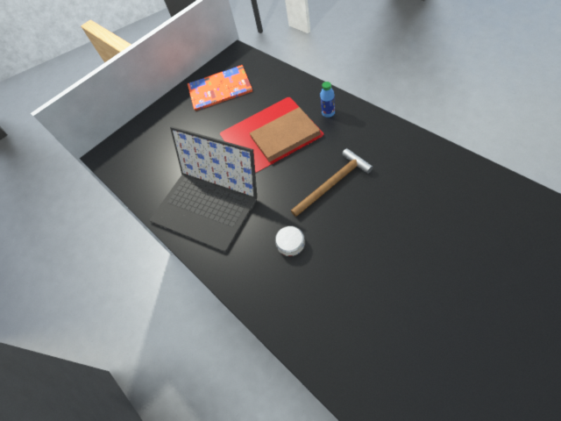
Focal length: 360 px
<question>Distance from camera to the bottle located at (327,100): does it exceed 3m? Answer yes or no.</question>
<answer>no</answer>
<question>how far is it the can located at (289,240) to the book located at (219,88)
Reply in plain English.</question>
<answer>Straight-line distance, the can located at (289,240) to the book located at (219,88): 0.79m.</answer>
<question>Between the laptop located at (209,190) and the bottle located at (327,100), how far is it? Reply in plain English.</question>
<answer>The bottle located at (327,100) and the laptop located at (209,190) sit about 0.51m from each other.</answer>
